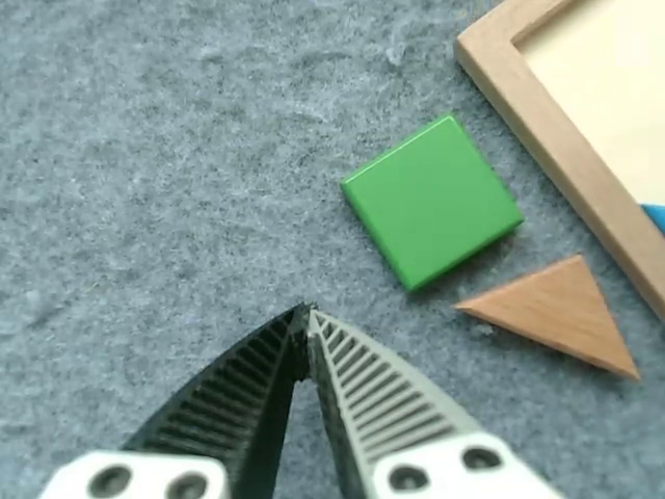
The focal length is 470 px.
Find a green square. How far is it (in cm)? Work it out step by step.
Position in the image: (431, 201)
Edge pixels: (372, 239), (487, 165)
Apparent size = sqrt((487 - 372)^2 + (239 - 165)^2) = 137 px
Physical size: about 3.5 cm
Depth = focal length * physical size / apparent size = 470 * 3.5 / 137 = 12.0 cm
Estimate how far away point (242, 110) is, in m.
0.138
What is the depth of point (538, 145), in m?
0.122
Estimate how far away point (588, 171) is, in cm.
11.9
